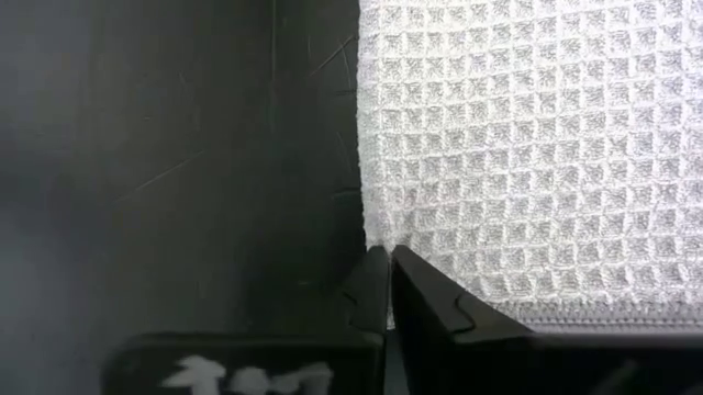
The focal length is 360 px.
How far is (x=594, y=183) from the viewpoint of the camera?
0.106 metres

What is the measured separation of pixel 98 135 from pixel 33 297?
64 millimetres

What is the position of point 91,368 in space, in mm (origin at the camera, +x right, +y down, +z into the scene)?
(-92, 60, 125)

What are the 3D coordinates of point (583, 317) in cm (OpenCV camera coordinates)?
(6.9, 3.6, 10.5)

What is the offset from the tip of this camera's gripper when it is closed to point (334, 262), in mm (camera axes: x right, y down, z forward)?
(-16, 2, 7)

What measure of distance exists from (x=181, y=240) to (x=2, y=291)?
0.072m

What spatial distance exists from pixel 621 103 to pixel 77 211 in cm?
18.4

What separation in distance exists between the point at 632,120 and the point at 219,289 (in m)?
0.140

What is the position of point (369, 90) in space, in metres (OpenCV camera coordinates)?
(0.005, -0.034, 0.112)

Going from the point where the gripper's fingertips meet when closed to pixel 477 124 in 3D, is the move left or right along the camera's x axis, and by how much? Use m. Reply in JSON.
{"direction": "right", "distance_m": 0.028}

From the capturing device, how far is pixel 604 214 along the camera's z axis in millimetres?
106

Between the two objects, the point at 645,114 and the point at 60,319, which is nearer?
the point at 645,114

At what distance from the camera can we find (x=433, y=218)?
11.1 centimetres

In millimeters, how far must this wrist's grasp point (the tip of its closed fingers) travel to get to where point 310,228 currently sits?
27

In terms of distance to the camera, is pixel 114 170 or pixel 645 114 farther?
pixel 114 170

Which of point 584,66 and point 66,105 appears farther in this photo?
point 66,105

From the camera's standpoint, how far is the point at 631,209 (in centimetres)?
10.5

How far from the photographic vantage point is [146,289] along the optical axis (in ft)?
0.405

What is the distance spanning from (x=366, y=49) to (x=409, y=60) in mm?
14

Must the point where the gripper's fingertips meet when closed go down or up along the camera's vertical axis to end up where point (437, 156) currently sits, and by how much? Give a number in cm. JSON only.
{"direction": "up", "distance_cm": 3.2}

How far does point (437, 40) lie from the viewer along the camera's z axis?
11.0 cm

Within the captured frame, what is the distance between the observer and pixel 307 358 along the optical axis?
1.35 inches

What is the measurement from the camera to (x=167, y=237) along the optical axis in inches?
4.85

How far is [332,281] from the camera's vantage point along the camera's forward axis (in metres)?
0.116

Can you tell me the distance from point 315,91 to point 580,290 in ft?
0.341
